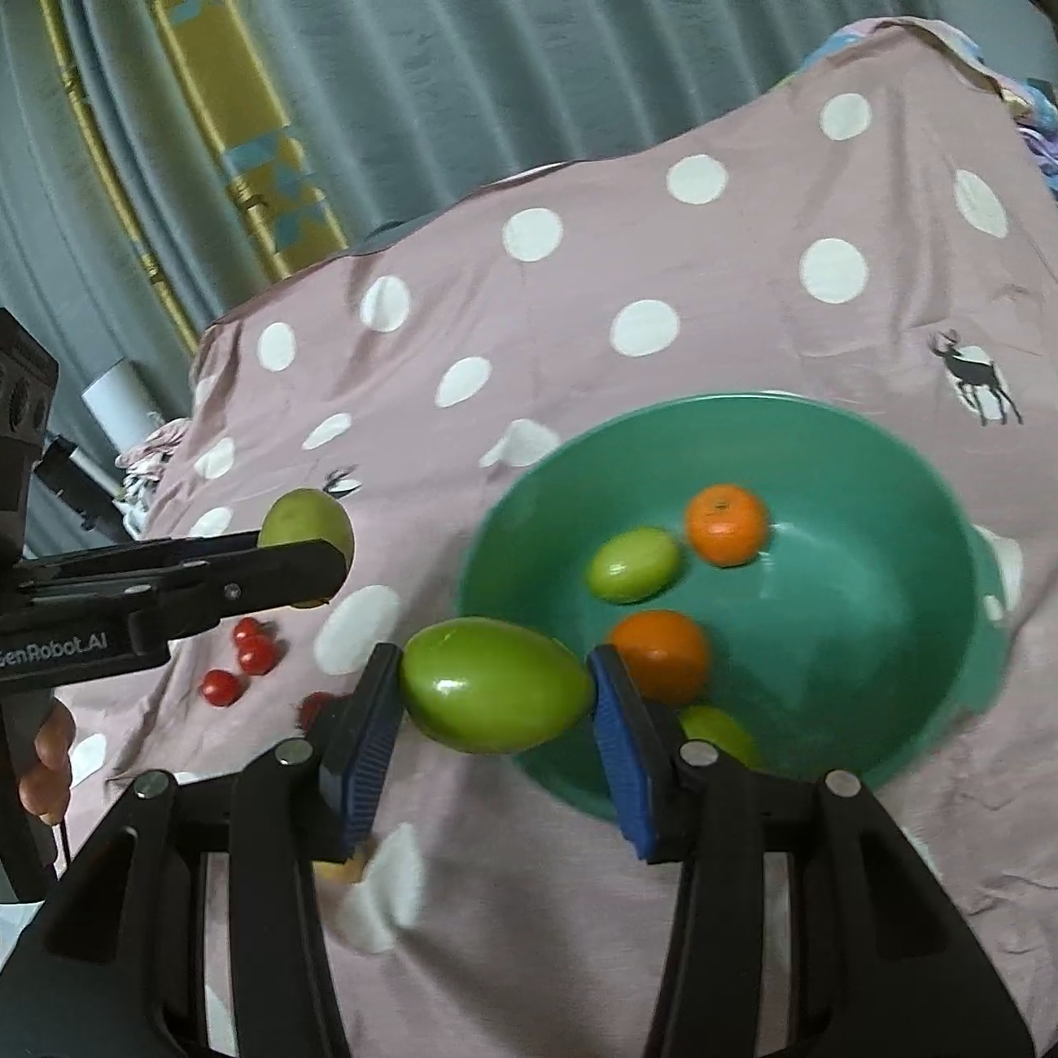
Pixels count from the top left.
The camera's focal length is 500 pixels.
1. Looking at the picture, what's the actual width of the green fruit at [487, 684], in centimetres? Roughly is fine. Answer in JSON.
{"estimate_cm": 3}
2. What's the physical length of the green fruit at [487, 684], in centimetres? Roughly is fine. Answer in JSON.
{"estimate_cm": 4}
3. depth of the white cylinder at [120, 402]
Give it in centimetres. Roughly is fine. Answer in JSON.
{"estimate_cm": 97}
